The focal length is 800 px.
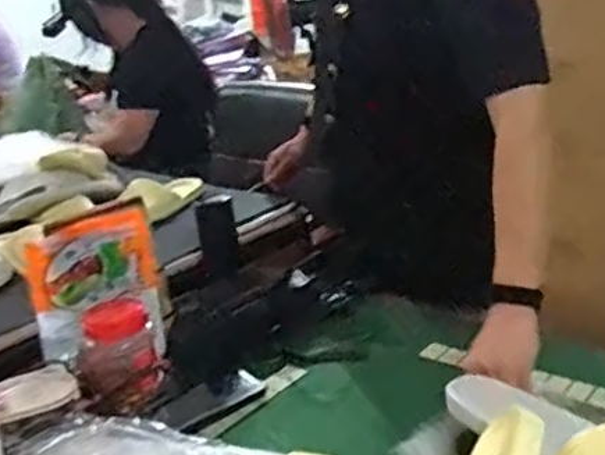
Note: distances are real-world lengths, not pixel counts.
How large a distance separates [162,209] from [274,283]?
29.9 cm

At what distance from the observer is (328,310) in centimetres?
120.1

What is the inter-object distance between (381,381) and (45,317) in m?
0.467

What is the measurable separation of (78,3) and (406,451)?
1537mm

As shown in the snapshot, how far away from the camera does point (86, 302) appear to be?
1.127 m

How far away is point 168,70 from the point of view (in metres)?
2.050

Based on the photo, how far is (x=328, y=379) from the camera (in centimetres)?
108.2

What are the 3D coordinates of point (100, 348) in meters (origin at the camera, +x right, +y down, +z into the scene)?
(-0.257, 0.153, 1.040)

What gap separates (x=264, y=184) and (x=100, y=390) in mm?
584

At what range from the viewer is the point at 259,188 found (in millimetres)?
1529

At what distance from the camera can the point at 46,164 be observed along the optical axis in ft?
4.752

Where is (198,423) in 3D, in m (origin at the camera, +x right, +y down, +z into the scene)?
(-0.127, 0.239, 1.000)

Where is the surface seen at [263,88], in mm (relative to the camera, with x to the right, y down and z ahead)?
(-98, -353, 1996)

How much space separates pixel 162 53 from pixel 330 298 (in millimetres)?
1075

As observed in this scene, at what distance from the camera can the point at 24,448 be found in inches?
36.71

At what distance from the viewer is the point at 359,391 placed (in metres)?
1.082

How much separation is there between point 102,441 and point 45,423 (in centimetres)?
7.7

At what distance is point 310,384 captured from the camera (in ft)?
3.526
